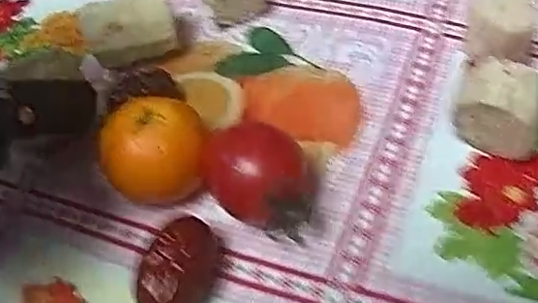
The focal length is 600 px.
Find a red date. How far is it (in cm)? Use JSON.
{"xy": [179, 267], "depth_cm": 16.3}
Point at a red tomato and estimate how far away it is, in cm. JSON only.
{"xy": [260, 176], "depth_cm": 16.7}
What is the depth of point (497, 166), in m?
0.186
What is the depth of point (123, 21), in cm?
21.2
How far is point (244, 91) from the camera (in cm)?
21.7
